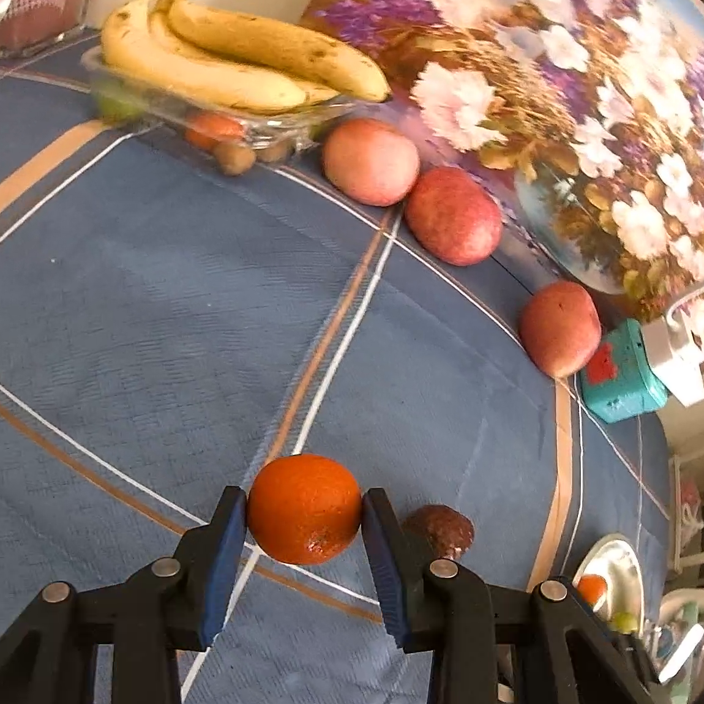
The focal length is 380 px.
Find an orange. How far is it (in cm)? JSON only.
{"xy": [305, 501], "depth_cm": 10.7}
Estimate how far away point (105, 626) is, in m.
0.06
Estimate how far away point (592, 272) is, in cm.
26.6
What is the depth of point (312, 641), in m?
0.14
